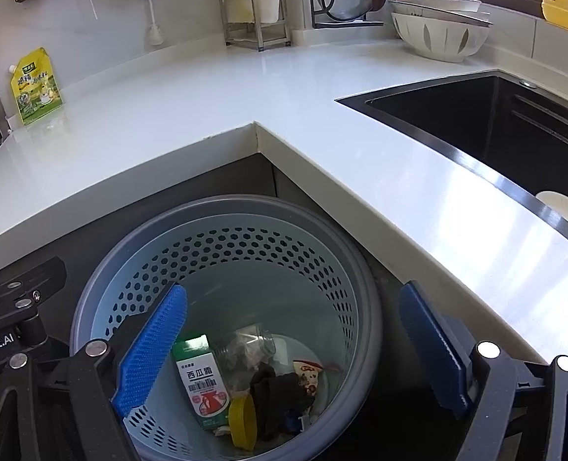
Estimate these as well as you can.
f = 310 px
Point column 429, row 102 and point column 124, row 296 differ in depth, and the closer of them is point column 124, row 296.
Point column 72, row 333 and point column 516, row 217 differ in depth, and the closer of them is point column 516, row 217.
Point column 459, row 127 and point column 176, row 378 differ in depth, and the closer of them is point column 176, row 378.
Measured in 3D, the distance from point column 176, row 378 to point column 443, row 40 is 681 mm.
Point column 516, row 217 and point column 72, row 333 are 359 mm apart.
